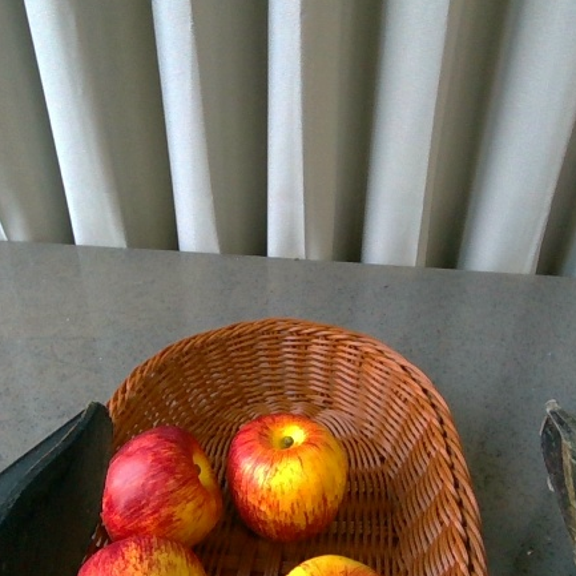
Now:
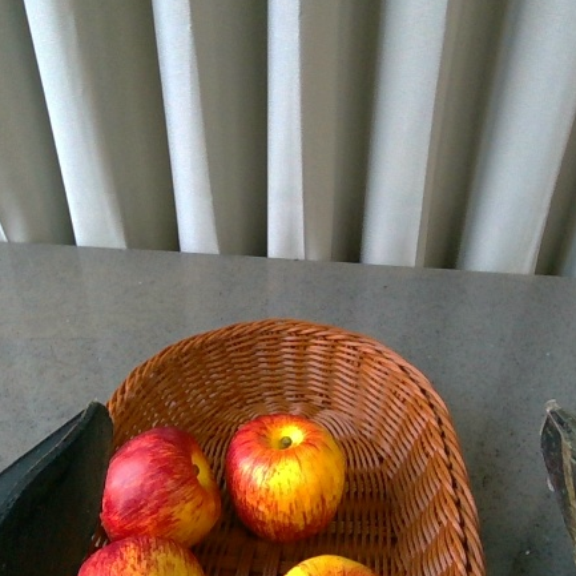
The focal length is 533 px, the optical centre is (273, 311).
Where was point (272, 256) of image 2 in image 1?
[272, 255]
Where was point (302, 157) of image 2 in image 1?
[303, 156]
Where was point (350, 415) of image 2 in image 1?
[351, 415]
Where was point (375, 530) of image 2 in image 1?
[377, 529]
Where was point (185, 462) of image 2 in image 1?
[186, 461]
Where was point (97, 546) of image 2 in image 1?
[98, 545]
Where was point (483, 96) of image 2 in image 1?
[484, 95]
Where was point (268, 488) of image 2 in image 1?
[269, 488]
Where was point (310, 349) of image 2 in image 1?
[311, 348]
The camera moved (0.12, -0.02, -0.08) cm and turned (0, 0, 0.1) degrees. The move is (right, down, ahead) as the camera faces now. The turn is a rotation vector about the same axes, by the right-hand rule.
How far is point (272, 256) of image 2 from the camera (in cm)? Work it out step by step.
Match in image 1: (272, 255)
Lens distortion: small
Without the rotation = (272, 255) rotated by (0, 0, -0.1) degrees = (272, 255)
Shift in y = 255 - 256 = -1 px, too small to triangulate
Depth: about 70.0 cm
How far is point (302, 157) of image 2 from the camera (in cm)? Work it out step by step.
Match in image 1: (303, 156)
Lens distortion: small
Without the rotation = (303, 156) rotated by (0, 0, -0.1) degrees = (303, 156)
Shift in x = 303 - 302 = 1 px, too small to triangulate
Depth: about 60.0 cm
